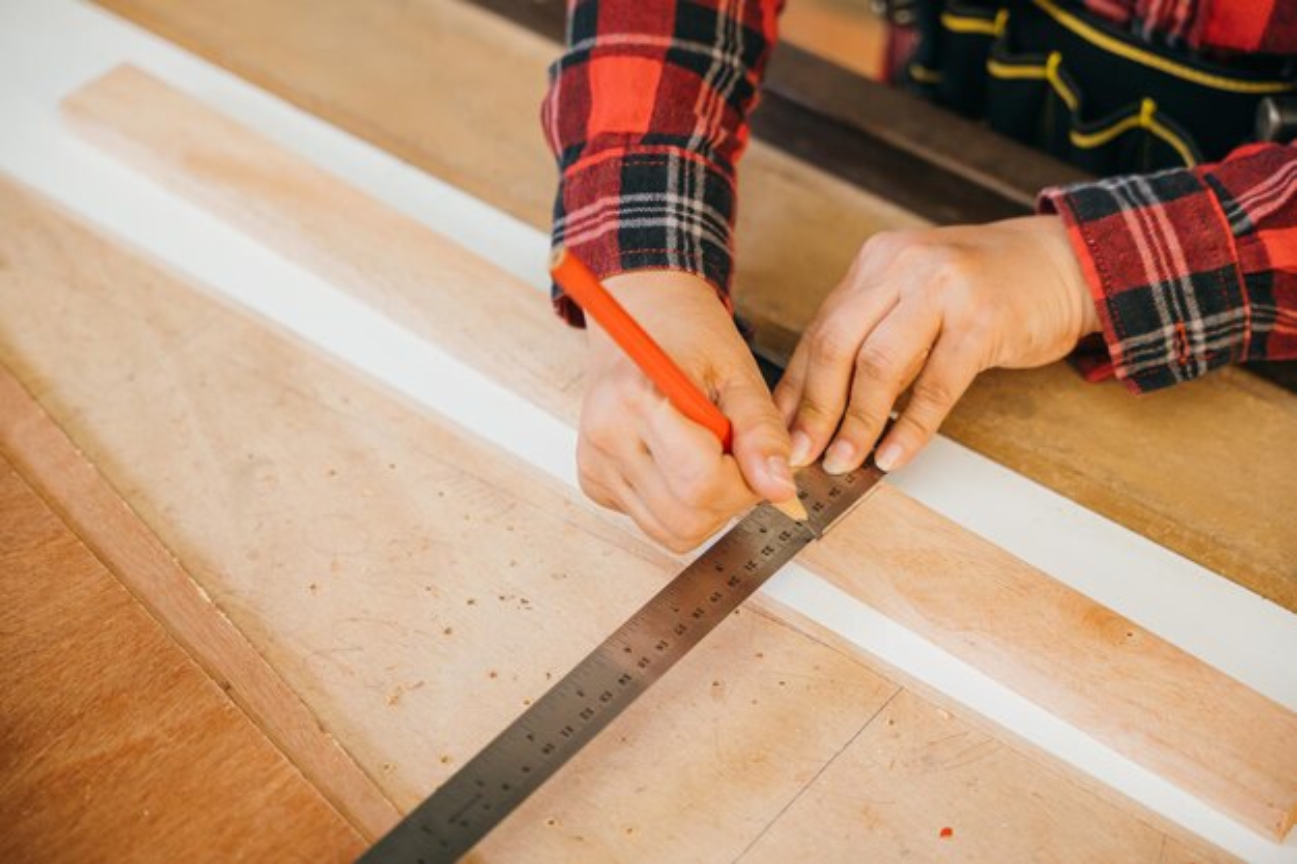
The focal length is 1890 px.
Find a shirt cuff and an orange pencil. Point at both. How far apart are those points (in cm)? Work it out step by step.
Shirt cuff: pixel (1155, 276), depth ~ 79.8 cm
Orange pencil: pixel (645, 353), depth ~ 69.1 cm
Difference across the image ~ 21.8 cm
Depth difference = 79.8 - 69.1 = 10.7 cm
Straight-line distance = sqrt(difference across the image**2 + depth difference**2) = sqrt(21.8**2 + 10.7**2) = 24.3 cm
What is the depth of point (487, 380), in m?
0.843
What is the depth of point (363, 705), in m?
0.740
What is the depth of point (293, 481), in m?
0.807
